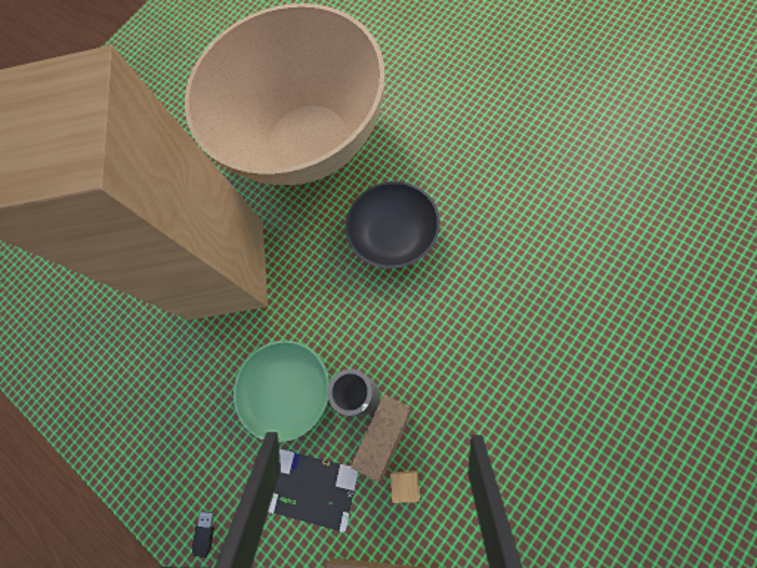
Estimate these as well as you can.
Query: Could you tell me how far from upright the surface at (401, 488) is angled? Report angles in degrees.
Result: 90
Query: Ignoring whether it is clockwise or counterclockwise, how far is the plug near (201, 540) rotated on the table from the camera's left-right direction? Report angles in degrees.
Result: 86
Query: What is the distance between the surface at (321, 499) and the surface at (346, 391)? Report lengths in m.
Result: 0.10
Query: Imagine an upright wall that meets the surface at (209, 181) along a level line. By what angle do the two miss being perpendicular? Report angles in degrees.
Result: 90
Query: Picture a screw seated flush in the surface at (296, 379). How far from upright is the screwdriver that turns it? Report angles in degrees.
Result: 0
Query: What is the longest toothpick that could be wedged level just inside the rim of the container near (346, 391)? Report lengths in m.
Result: 0.03
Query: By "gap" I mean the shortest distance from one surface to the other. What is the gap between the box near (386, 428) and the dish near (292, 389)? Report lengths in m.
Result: 0.05
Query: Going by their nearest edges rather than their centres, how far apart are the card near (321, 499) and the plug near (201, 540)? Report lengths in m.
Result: 0.04
